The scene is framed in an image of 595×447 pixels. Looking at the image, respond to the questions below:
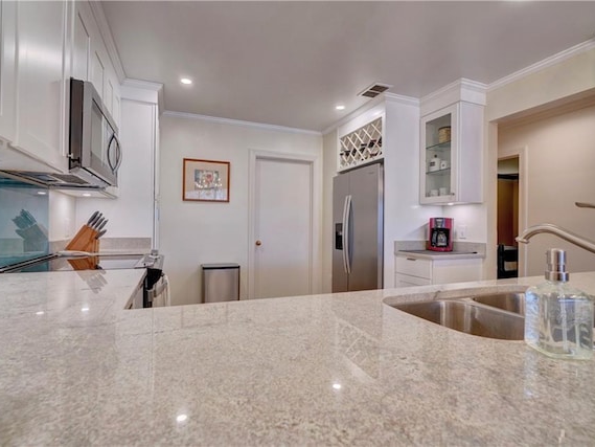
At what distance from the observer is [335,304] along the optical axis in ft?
2.97

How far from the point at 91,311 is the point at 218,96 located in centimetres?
265

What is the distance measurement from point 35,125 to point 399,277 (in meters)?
2.86

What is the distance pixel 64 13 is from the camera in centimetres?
127

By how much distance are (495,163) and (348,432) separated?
3109mm

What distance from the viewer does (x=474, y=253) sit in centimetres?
280

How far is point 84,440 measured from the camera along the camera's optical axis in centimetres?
31

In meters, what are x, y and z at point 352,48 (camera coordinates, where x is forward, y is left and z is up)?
(2.17, -0.39, 1.24)

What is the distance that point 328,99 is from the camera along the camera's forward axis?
3.06 meters

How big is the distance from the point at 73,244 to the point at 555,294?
2.69 m

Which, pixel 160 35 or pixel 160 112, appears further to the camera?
pixel 160 112

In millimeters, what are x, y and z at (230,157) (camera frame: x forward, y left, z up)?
(3624, 803, 786)

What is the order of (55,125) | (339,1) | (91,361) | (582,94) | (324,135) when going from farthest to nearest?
(324,135)
(582,94)
(339,1)
(55,125)
(91,361)

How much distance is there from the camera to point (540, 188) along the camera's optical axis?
3.49 metres

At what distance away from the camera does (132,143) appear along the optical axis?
255 centimetres

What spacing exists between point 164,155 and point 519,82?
3.39m

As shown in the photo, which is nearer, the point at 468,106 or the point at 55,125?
the point at 55,125

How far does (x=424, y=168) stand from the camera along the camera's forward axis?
10.2ft

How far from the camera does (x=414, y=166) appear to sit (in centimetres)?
313

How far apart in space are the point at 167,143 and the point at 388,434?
356 centimetres

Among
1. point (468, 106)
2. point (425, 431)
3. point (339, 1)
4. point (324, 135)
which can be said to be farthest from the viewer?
point (324, 135)

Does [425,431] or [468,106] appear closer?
[425,431]

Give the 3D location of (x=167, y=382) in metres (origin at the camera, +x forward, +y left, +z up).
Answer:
(0.43, 0.18, -0.23)
